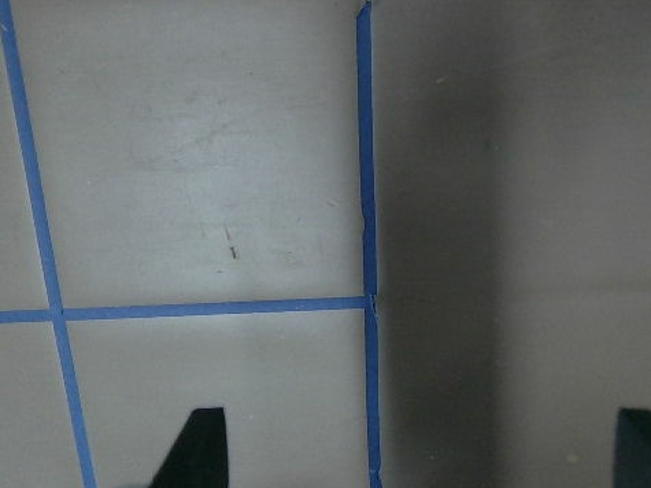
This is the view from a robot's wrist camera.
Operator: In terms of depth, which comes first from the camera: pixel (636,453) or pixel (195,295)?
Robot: Pixel (636,453)
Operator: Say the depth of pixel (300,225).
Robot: Approx. 47.6cm
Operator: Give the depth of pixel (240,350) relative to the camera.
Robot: Approx. 51.3cm
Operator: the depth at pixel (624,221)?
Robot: Approx. 46.7cm
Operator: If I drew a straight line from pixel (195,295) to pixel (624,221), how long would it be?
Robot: Approx. 32.8cm
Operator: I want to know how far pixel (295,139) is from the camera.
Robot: Approx. 45.3cm
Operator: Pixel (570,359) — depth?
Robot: Approx. 50.8cm
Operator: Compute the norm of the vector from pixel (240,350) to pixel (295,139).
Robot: Approx. 17.4cm
